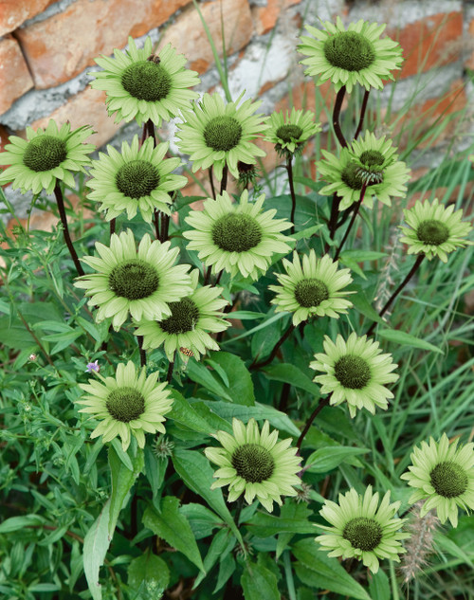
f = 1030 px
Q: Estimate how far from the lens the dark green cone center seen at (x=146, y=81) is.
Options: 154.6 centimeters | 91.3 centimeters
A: 91.3 centimeters
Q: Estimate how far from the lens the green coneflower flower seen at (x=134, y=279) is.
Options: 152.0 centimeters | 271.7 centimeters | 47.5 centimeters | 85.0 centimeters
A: 85.0 centimeters
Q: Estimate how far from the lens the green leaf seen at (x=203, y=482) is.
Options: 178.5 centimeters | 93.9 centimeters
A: 93.9 centimeters
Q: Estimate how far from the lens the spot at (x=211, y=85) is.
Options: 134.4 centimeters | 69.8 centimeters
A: 134.4 centimeters
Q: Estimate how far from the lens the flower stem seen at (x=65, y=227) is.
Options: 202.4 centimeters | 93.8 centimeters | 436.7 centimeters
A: 93.8 centimeters
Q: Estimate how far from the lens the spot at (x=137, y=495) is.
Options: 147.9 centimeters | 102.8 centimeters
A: 102.8 centimeters
